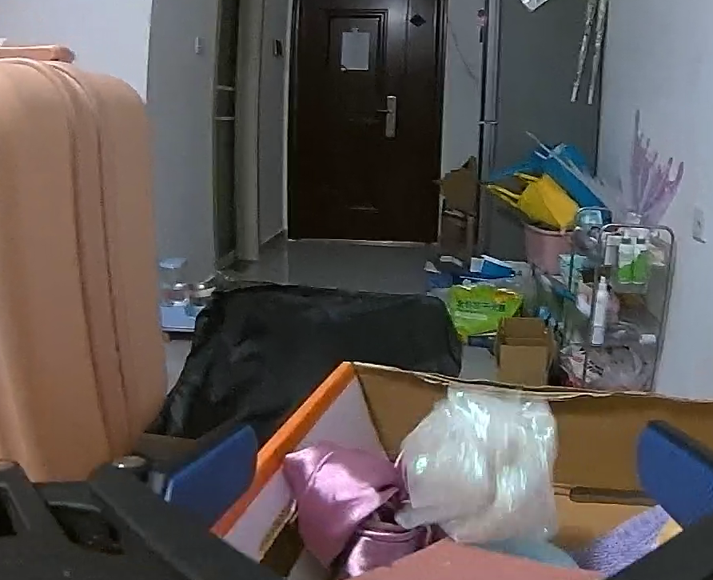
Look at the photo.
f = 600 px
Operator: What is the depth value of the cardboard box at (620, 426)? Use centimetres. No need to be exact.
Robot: ~30 cm
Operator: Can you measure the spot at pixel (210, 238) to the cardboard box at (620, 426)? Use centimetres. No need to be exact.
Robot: ~322 cm
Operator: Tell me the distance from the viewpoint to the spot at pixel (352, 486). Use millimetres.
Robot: ~226 mm
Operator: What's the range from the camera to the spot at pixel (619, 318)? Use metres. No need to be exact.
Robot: ~1.80 m
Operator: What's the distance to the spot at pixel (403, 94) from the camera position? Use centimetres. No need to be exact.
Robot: ~437 cm
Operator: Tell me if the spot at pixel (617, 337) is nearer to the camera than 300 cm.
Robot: Yes
